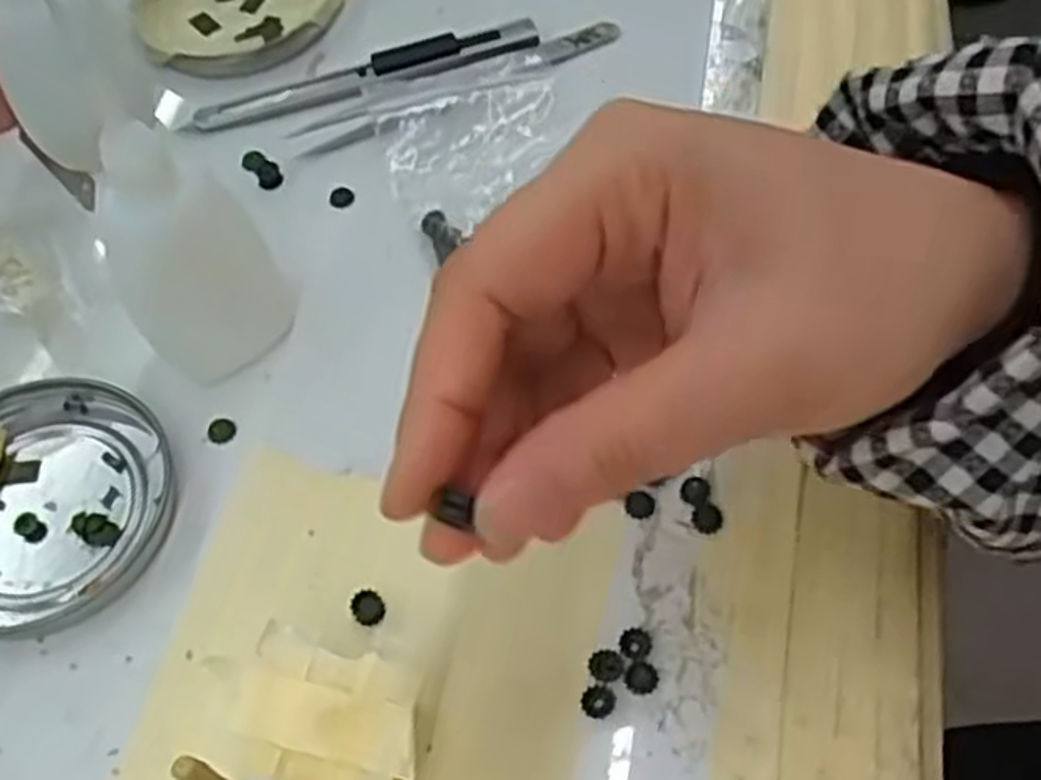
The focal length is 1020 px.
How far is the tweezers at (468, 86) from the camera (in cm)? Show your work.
Edges: (288, 145), (619, 26)
Real span across the line of sight: about 12.4 cm
Apparent span = sqrt((619 - 288)^2 + (145 - 26)^2) = 352 px
Distance = focal length * real span / apparent span = 1020 * 12.4 / 352 = 35.9 cm
